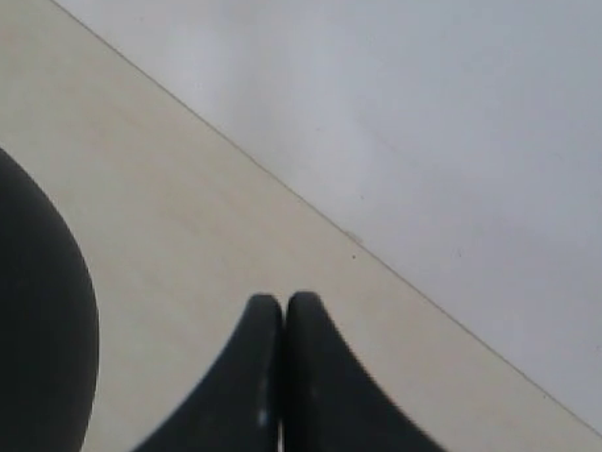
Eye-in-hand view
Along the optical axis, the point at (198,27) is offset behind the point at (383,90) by 113mm.
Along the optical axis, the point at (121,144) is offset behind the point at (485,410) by 97mm.
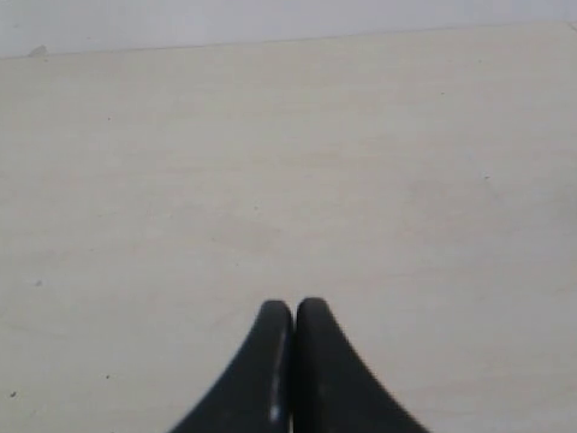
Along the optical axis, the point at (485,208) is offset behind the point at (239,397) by 320mm.
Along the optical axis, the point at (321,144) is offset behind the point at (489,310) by 149mm.
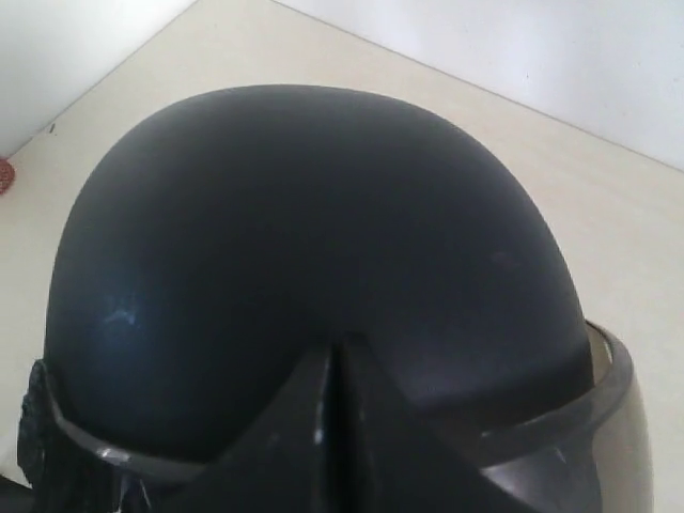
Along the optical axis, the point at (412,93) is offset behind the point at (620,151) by 123mm.
